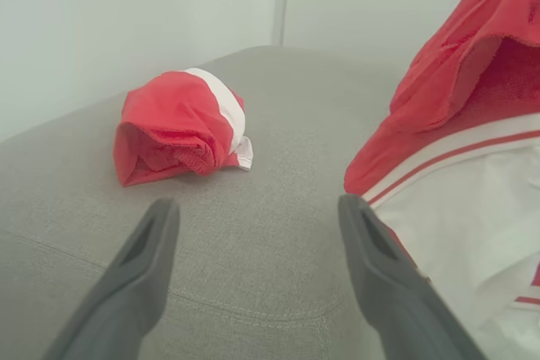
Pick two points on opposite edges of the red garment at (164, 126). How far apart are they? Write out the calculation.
Real span ≈ 14.6 cm
Opposite edges: (115, 133), (243, 115)
Span in the image = √((243 − 115)² + (133 − 115)²) = 129 px
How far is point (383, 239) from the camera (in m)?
0.090
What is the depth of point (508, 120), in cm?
22.4
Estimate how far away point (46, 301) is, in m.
0.377
